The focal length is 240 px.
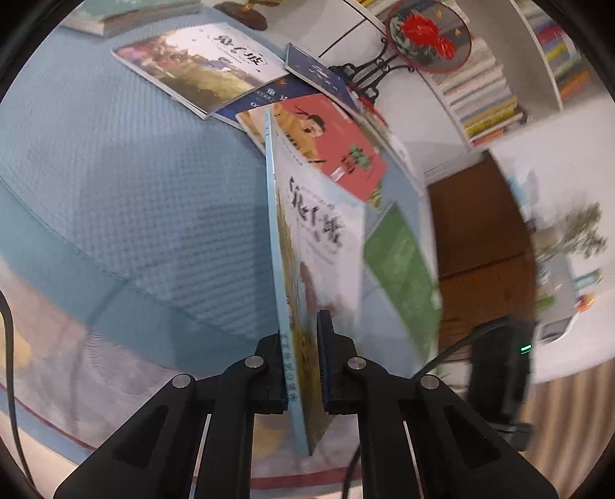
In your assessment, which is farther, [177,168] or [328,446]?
[328,446]

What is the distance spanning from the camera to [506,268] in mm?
384

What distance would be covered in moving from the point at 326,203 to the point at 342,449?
0.844ft

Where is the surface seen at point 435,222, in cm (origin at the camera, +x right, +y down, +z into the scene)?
(36.7, -9.3, 59.1)

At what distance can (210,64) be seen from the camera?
193 mm

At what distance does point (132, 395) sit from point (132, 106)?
0.718 feet

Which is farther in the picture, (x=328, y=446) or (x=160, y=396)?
(x=328, y=446)

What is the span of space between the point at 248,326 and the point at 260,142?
0.162 meters

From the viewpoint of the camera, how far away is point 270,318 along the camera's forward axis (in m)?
0.171

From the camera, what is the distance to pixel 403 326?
0.277 metres

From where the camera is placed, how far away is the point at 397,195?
1.245 feet

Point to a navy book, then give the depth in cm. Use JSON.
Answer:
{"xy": [265, 94], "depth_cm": 23.4}

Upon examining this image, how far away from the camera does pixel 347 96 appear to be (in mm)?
383

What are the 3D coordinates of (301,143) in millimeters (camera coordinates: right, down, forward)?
(-4, -122, 238)

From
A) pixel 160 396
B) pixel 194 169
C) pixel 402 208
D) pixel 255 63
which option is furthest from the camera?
pixel 402 208

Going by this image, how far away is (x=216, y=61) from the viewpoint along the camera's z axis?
20.0 cm

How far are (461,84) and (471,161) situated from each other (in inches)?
9.71

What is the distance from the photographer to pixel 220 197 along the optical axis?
170 mm

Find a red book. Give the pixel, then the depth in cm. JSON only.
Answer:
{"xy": [330, 141], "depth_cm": 27.6}

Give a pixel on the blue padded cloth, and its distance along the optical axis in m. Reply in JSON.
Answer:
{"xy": [127, 184], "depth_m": 0.123}
